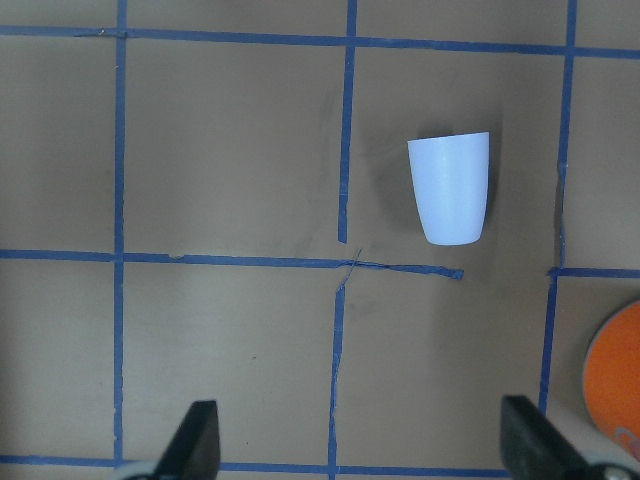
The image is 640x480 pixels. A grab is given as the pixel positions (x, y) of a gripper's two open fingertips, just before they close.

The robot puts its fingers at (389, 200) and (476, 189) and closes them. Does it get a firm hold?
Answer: No

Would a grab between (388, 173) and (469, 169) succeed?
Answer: No

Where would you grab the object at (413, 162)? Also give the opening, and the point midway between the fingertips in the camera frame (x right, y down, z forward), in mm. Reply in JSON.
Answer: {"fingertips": [[405, 195], [494, 187]], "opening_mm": 90, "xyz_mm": [130, -51, 470]}

